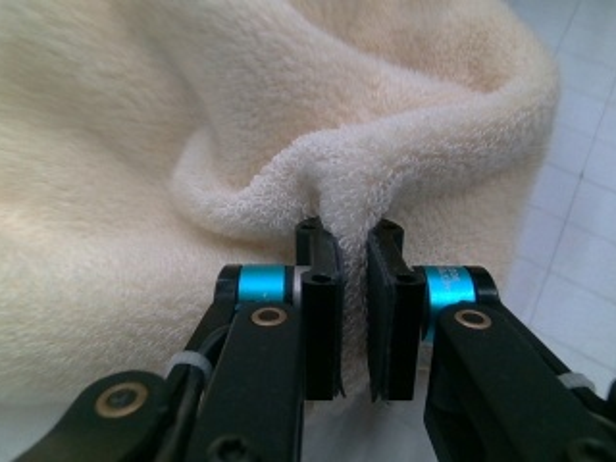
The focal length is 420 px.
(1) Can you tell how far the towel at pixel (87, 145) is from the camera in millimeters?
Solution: 132
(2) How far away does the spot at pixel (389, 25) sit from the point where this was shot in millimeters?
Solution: 159
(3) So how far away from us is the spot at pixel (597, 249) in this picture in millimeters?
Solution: 129
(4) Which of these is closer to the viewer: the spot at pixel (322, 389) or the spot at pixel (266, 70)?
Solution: spot at pixel (322, 389)
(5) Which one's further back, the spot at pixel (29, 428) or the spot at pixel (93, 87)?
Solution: spot at pixel (93, 87)
